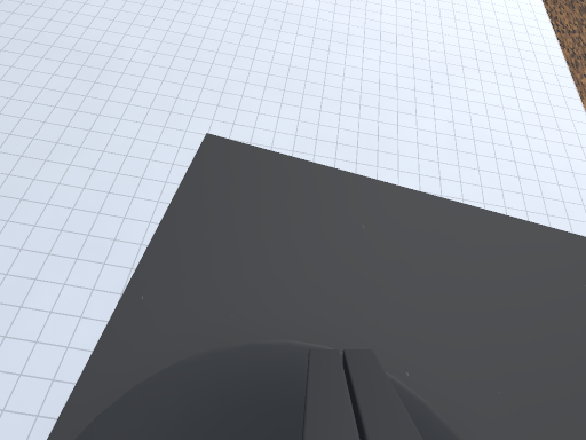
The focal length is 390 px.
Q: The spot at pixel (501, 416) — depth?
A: Approximately 24 cm.
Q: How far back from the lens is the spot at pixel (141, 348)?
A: Approximately 23 cm.
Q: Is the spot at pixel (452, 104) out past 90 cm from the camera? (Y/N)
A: N.
